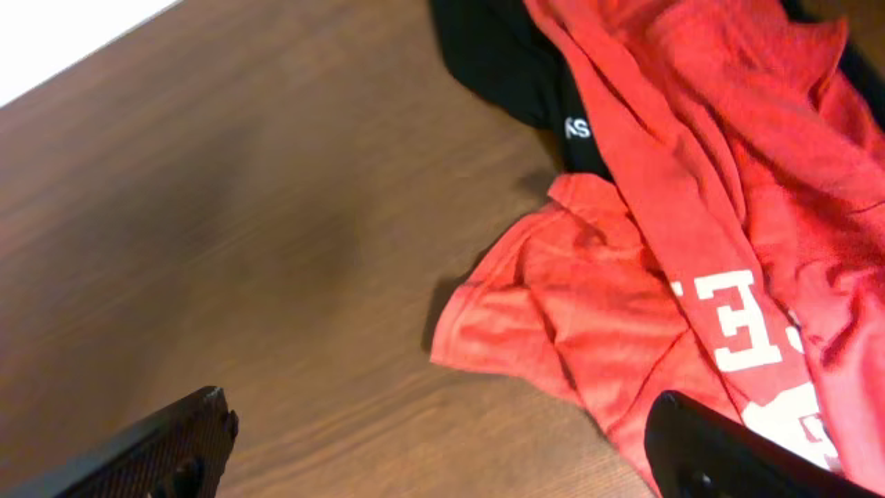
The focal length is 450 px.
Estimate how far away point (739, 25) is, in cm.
26.2
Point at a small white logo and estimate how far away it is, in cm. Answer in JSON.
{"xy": [575, 125], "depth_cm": 28.7}
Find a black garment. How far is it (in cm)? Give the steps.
Position in the image: (502, 57)
Edge pixels: (499, 105), (563, 57)
Span in the image = √((563 − 499)² + (105 − 57)²) = 80 px
True span ≈ 5.3 cm
Depth = focal length × true span ÷ span in the image = 450 × 5.3 ÷ 80 = 29.8 cm
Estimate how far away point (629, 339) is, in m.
0.264
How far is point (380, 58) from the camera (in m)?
0.358
